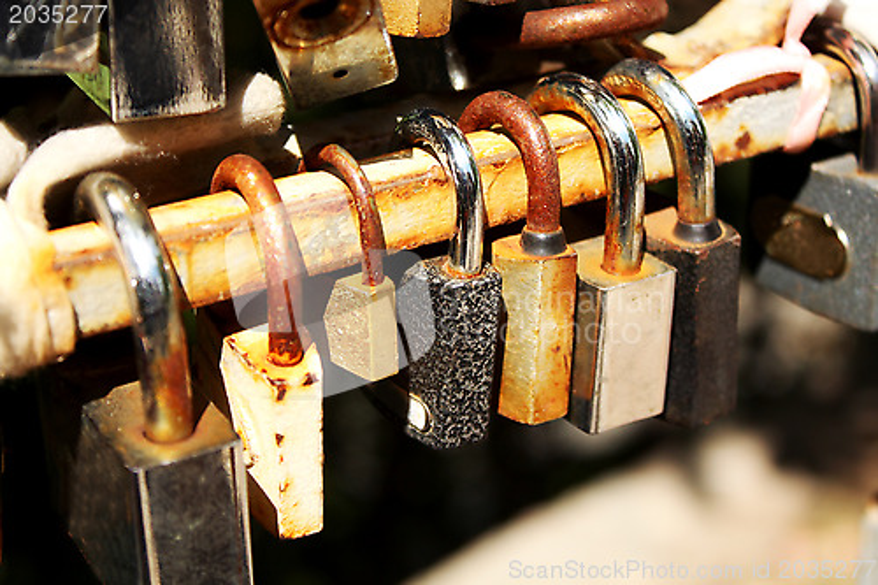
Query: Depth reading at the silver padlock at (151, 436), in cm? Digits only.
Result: 30.5
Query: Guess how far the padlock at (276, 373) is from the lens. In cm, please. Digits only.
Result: 31.8
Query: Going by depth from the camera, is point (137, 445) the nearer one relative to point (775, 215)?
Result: Yes.
